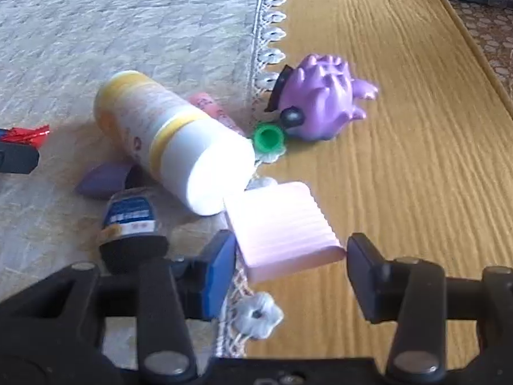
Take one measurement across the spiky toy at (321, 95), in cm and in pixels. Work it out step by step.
Real size ≈ 5.3 cm
Edges: (288, 135), (348, 65)
Apparent size = sqrt((348 - 288)^2 + (135 - 65)^2) = 92 px
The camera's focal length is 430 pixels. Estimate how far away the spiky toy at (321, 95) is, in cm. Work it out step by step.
Depth = focal length * real size / apparent size = 430 * 5.3 / 92 = 24.8 cm
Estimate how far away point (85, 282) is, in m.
0.079
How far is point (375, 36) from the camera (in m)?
0.352
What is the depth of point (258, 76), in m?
0.312
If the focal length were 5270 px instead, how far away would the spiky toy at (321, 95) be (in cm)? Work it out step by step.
Depth = focal length * real size / apparent size = 5270 * 5.3 / 92 = 303.6 cm
